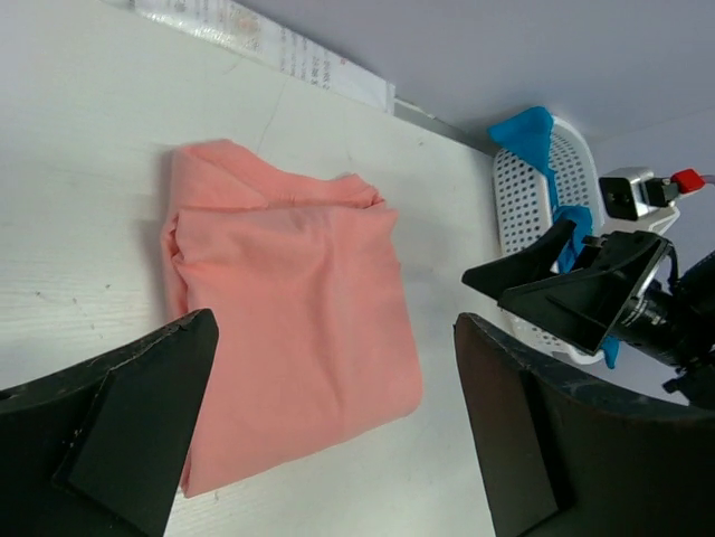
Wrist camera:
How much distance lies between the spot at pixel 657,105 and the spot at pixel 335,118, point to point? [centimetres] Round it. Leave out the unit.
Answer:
50
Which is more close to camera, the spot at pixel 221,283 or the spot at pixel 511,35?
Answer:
spot at pixel 221,283
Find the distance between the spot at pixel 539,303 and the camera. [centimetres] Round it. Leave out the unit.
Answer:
33
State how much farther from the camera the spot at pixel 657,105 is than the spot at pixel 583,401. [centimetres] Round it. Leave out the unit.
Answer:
55
